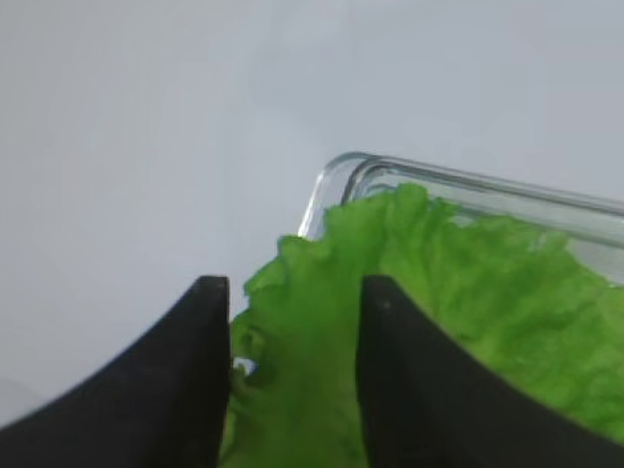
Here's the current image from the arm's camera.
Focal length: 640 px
(1) distance from camera to the surface at [391, 49]?
[a] 156 millimetres [b] 258 millimetres
Solution: [b]
(2) Guess how far the surface at [452, 353] is from the lens.
[a] 90 millimetres [b] 52 millimetres
Solution: [a]
(3) Checking: how far is the surface at [235, 427] from my camera right now?
[a] 20 millimetres [b] 38 millimetres [c] 69 millimetres [d] 128 millimetres
Solution: [d]
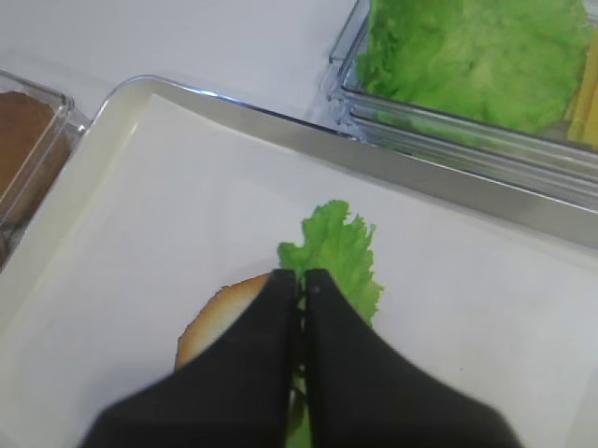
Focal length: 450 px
(4) distance from camera to the surface at [95, 133]?
[a] 71 millimetres [b] 311 millimetres [c] 650 millimetres [d] 148 millimetres
Solution: [b]
(5) Guess how far the surface at [574, 92] is from the lens.
[a] 110 millimetres [b] 55 millimetres [c] 222 millimetres [d] 27 millimetres
Solution: [c]
(6) Checking: how far is the surface at [183, 350] from my camera right now?
[a] 156 millimetres [b] 236 millimetres
Solution: [b]
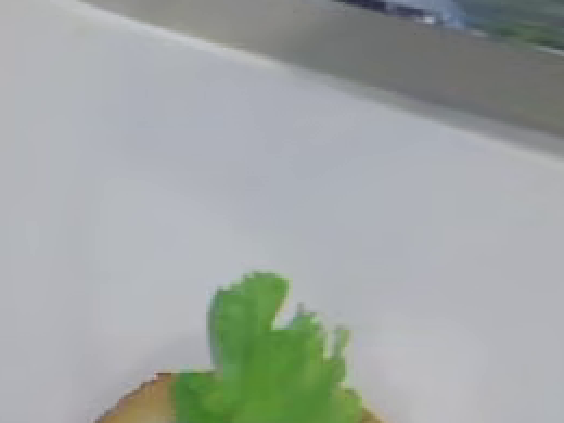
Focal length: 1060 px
(7) distance from camera to the surface at [152, 20]?
[a] 138 millimetres [b] 288 millimetres
Solution: [b]
(8) Guess how far the surface at [296, 165] is from the lens.
[a] 167 millimetres [b] 262 millimetres
Solution: [b]
(9) Checking: how far is the surface at [70, 283] from my camera right now?
[a] 270 millimetres [b] 178 millimetres
Solution: [a]
